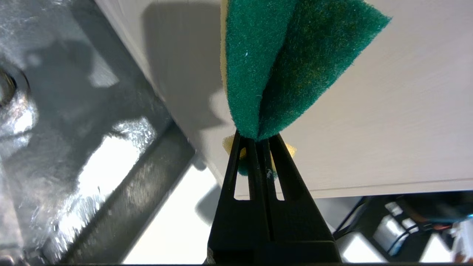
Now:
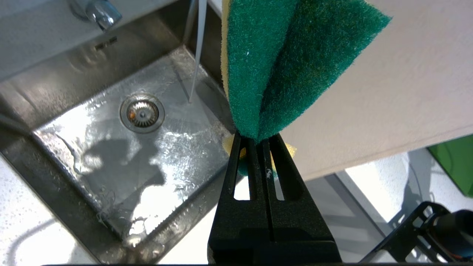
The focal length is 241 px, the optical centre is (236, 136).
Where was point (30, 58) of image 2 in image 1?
out of view
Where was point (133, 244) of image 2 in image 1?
out of view
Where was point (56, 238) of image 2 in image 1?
out of view
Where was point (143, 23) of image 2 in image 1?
out of view
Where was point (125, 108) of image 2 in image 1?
out of view
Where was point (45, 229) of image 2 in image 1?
out of view
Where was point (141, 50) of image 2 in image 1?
out of view
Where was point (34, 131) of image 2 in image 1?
out of view
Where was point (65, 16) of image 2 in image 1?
out of view
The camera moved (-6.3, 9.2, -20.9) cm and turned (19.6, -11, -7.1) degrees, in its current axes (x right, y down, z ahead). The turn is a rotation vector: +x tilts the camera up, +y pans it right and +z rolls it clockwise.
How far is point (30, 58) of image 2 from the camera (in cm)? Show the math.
In image 1: out of view, so can't triangulate
Estimated depth ≈ 40.6 cm
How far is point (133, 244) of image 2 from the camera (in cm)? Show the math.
In image 1: out of view, so can't triangulate
Estimated depth ≈ 56.4 cm
